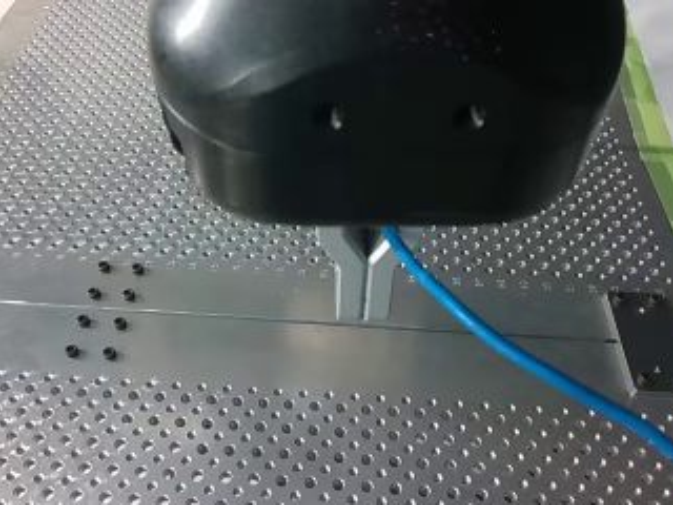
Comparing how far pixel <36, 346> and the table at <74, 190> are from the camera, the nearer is pixel <36, 346>.
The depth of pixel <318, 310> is 55 cm.
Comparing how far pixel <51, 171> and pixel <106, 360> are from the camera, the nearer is pixel <106, 360>.
